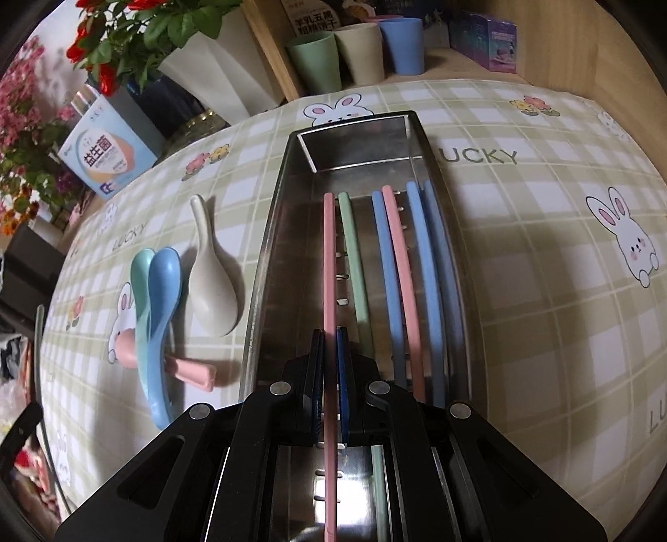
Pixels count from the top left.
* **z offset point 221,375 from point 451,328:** 41 millimeters
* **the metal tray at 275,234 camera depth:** 132 millimeters
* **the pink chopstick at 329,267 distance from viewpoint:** 140 millimeters
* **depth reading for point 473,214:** 147 millimeters
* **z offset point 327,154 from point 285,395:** 113 millimeters
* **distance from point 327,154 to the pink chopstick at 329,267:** 104 millimeters
